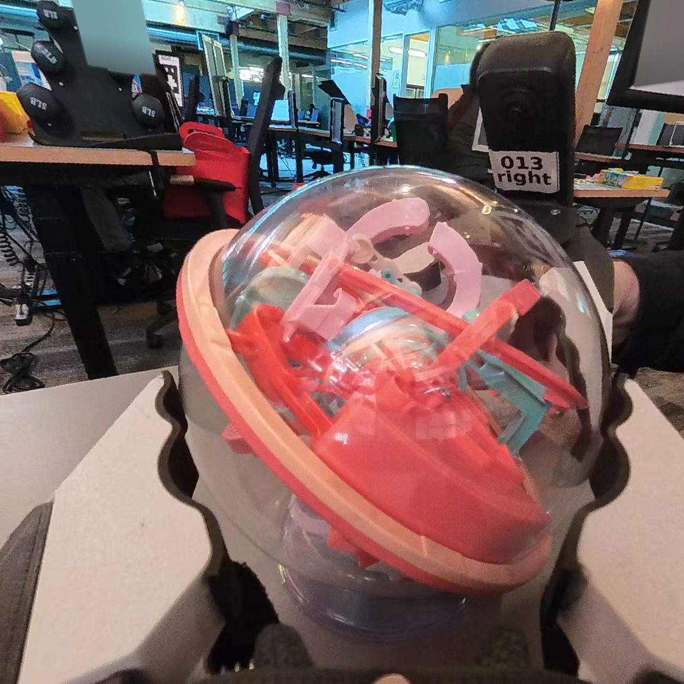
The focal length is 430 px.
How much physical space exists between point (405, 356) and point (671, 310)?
0.303 meters

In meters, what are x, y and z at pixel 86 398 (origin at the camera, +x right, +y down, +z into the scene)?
(-0.180, 0.045, 0.332)

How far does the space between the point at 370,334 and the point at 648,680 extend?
80 millimetres

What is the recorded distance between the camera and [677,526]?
6.4 centimetres

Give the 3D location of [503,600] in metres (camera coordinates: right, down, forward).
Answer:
(0.075, 0.121, 0.176)

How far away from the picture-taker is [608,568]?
2.31 inches

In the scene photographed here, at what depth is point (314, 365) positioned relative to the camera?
0.326ft

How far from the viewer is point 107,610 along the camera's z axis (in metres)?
0.062

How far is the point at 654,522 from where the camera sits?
0.214 ft

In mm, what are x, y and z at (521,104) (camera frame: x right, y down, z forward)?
(91, -115, 224)

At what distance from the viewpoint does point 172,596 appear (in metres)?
0.063

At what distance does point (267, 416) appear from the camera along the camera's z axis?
0.088 metres

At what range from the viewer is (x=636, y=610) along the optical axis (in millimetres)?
52

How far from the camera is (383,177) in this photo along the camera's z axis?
13.6cm

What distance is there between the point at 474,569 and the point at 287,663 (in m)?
0.050

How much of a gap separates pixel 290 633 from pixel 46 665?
32 millimetres
